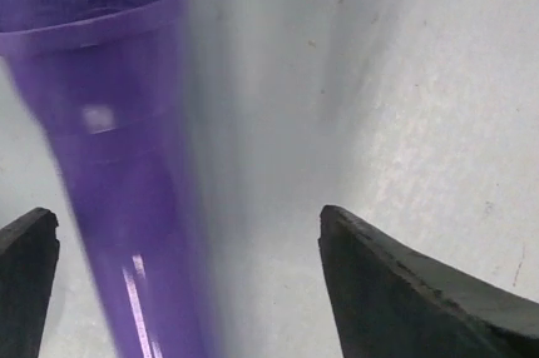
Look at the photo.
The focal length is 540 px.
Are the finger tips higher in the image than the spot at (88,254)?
yes

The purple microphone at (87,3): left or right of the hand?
left

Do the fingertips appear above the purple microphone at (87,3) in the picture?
no

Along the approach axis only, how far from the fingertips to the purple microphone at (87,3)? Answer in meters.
0.014 meters

